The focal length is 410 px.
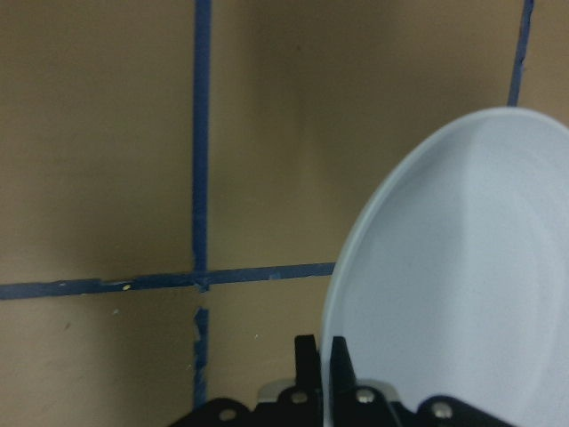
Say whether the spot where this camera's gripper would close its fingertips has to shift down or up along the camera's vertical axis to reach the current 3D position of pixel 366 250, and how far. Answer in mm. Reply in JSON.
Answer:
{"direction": "up", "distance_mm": 43}

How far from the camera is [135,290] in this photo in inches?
10.84

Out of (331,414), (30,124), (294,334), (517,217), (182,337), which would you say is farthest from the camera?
(294,334)

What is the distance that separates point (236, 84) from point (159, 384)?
216 millimetres

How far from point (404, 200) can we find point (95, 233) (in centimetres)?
19.0

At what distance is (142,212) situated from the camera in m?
0.265

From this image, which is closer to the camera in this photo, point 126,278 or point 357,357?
point 357,357

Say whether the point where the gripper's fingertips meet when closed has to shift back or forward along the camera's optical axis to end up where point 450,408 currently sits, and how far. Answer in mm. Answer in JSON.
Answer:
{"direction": "back", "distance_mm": 57}

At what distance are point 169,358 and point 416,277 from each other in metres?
0.193

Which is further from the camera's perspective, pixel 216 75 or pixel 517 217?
pixel 216 75

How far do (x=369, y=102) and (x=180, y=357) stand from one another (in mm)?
226

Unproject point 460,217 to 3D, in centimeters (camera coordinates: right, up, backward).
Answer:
(8.0, -0.1, -19.1)

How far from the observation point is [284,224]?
29.6 cm

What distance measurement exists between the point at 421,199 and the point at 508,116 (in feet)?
0.165

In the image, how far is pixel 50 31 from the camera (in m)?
0.228

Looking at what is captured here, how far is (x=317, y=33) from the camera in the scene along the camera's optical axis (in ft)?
0.892

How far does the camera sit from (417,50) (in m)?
0.295

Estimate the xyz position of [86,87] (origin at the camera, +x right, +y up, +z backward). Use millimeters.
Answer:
(-116, 74, -239)

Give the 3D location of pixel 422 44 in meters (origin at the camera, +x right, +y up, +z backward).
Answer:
(0.097, 0.122, -0.295)

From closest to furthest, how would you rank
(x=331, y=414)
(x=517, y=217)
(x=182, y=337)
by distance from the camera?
(x=331, y=414) → (x=517, y=217) → (x=182, y=337)

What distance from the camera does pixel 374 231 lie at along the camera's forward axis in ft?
0.566

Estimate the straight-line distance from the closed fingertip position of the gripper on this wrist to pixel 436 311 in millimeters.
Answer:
69

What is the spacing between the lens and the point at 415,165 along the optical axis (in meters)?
0.176

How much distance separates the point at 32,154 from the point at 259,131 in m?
0.136

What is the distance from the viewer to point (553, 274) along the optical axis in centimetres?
21.6

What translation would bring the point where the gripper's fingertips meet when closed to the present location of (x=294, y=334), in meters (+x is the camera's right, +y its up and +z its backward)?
(-0.006, -0.035, -0.160)

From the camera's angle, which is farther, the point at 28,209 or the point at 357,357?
the point at 28,209
